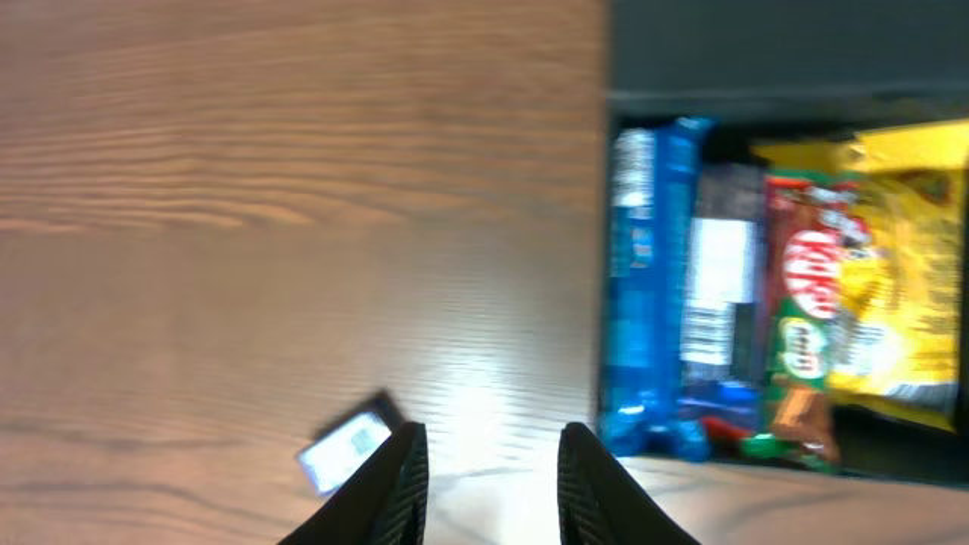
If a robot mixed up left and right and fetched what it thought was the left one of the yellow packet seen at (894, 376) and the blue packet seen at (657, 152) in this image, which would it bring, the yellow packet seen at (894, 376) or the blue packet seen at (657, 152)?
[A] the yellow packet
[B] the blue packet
A
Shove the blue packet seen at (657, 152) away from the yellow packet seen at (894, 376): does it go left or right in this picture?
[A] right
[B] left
B
